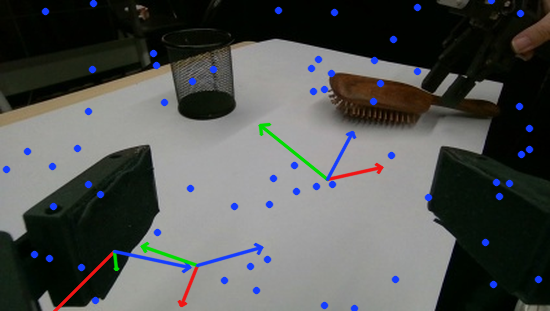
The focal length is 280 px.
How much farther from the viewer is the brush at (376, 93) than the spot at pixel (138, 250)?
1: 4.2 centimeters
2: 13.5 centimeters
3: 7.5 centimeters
2: 13.5 centimeters
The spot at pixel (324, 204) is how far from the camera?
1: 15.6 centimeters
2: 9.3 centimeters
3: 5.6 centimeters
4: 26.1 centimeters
4: 26.1 centimeters
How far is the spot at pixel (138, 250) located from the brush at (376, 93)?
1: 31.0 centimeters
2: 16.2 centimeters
1: 31.0 centimeters
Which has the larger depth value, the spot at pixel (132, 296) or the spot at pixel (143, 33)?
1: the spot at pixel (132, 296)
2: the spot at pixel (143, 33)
2: the spot at pixel (143, 33)
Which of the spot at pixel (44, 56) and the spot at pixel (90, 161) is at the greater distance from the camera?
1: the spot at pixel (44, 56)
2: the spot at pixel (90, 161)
1: the spot at pixel (44, 56)
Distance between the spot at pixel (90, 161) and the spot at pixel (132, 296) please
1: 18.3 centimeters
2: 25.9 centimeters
1: 18.3 centimeters
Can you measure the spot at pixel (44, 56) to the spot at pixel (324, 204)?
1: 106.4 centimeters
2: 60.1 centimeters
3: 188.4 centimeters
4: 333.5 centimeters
3: 188.4 centimeters
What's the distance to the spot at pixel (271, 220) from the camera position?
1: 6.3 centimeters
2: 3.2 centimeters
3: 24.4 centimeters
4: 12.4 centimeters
3: 24.4 centimeters
